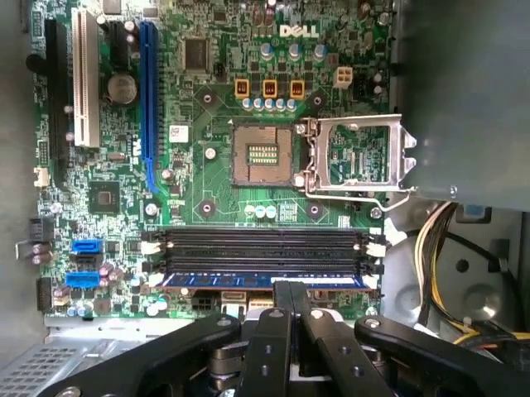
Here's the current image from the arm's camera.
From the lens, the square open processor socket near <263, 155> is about 22.6 centimetres away.
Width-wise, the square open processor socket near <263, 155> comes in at 4.0 centimetres.
